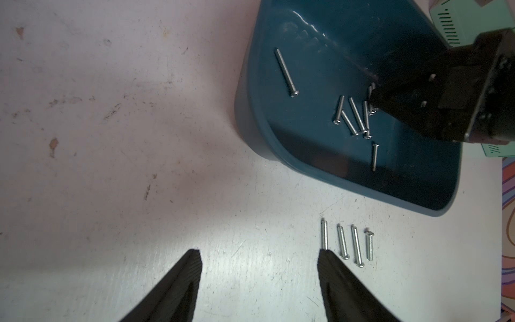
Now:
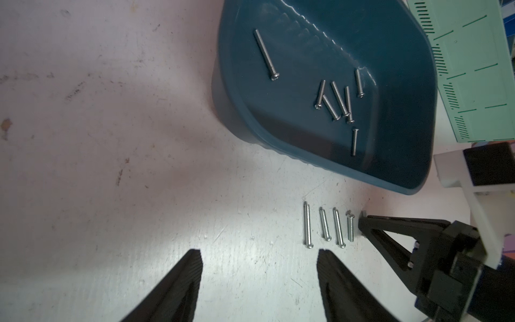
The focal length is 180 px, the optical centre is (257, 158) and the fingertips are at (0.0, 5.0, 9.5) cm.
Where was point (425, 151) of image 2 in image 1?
[451, 169]
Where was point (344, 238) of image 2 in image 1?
[363, 257]
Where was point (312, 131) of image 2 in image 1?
[331, 147]
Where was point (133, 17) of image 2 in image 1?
[165, 42]
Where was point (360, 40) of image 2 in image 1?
[378, 54]
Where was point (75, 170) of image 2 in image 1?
[109, 185]
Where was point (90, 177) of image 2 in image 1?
[122, 192]
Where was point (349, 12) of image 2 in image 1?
[369, 28]
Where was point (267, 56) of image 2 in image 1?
[288, 74]
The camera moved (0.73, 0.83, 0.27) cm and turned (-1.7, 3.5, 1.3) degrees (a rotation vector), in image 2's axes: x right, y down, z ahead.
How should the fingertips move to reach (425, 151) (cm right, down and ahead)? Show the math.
In image 1: (451, 169)
Lens distortion: small
Corrected for the turn = (451, 169) rotated by (1.7, -3.5, -1.3) degrees = (429, 159)
Disparity in y = 159 - 151 = 8 px, too small to triangulate
Depth ≈ 20.1 cm
Right of the camera = (x - centre x) * depth / focal length = (425 - 257) * 20.1 / 180 = 18.8 cm
Down from the camera = (y - centre y) * depth / focal length = (151 - 158) * 20.1 / 180 = -0.8 cm
From the fingertips = (right, down, depth) - fingertips = (18.8, -0.8, 20.1) - (0.0, 5.0, 9.5) = (18.8, -5.8, 10.6) cm
Is that point where the fingertips would close? no
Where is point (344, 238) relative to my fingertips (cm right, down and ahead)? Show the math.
In image 1: (363, 257)
Lens distortion: small
Corrected for the turn = (363, 257) rotated by (1.7, -3.5, -1.3) degrees = (349, 245)
Disparity in y = 245 - 238 = 7 px, too small to triangulate
Depth ≈ 22.5 cm
Right of the camera ≈ 10.9 cm
Down from the camera ≈ 9.4 cm
From the fingertips = (right, down, depth) - fingertips = (10.9, 9.4, 22.5) - (0.0, 5.0, 9.5) = (10.9, 4.4, 13.0) cm
Is that point where the fingertips would close? no
